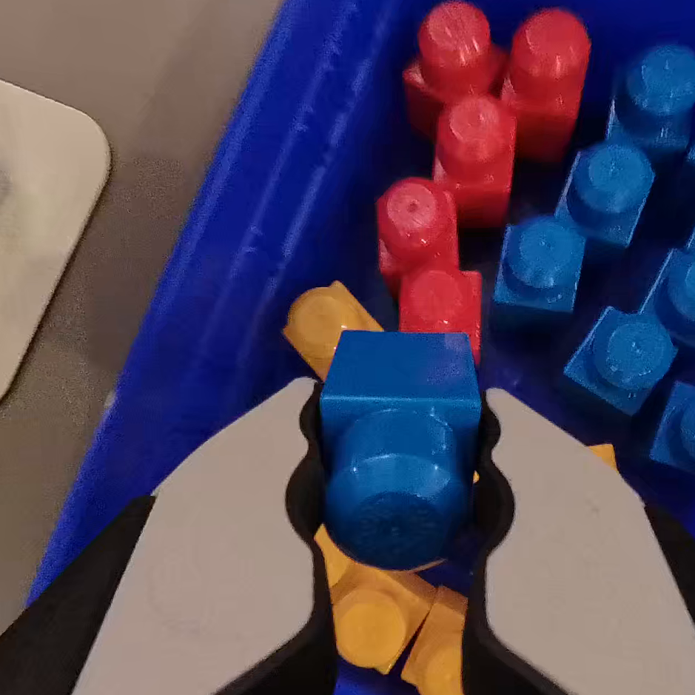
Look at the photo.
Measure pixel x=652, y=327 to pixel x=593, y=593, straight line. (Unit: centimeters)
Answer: roughly 15.0 cm
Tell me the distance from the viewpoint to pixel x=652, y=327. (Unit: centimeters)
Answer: roughly 19.7 cm
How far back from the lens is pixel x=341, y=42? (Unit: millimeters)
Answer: roughly 228 mm
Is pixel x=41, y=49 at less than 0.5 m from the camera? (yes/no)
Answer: yes
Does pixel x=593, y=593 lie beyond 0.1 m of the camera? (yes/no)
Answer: no
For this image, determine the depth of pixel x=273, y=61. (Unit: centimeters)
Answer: roughly 20.2 cm
